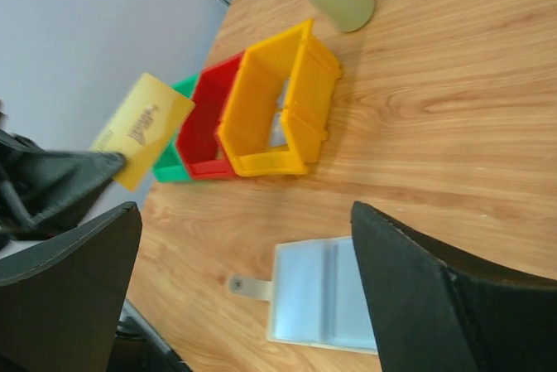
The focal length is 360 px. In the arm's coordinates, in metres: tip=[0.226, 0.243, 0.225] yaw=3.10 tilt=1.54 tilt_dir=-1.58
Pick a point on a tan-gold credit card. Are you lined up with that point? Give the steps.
Tan-gold credit card: pixel (141, 127)
Going straight down, the gripper lands at: (443, 312)
Gap right in the picture ≈ -0.105 m
Gap up in the picture ≈ 0.121 m
Picture right, in the arm's axes = (cos(yaw), sin(yaw)) = (cos(3.10), sin(3.10)) = (-0.999, 0.042)
Picture up, in the arm's axes = (-sin(yaw), cos(yaw)) = (-0.042, -0.999)
Move = gap right × picture right + gap up × picture up = -0.105 × (-0.999, 0.042) + 0.121 × (-0.042, -0.999) = (0.100, -0.125) m
Target = tip + move = (0.226, 0.243) + (0.100, -0.125) = (0.326, 0.118) m
Length of the move = √(0.100² + (-0.125)²) = 0.160 m
Lined up (within 0.02 m)? 0.160 ≥ 0.02, so no
